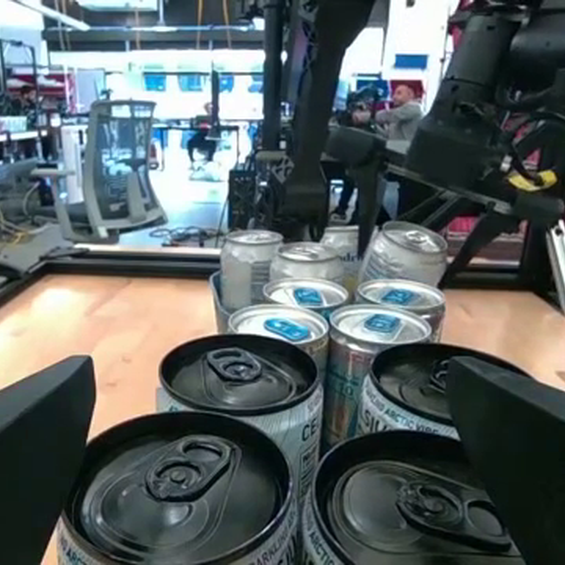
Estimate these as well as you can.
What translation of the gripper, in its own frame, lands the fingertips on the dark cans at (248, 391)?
left 6 mm; down 38 mm; forward 56 mm
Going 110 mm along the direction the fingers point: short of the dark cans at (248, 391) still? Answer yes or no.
no
